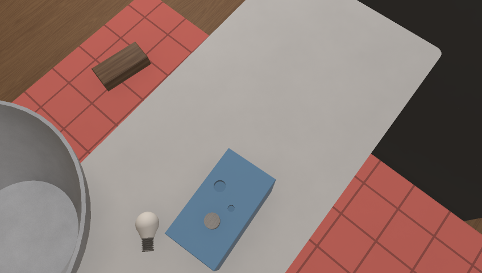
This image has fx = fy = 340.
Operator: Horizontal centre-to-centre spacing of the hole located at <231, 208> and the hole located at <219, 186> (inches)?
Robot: 1.0
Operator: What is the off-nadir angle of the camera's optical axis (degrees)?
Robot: 20
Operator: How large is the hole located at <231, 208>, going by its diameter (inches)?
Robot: 0.3
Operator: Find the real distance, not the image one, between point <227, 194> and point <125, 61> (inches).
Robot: 9.4
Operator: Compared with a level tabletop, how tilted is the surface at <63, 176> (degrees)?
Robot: 59
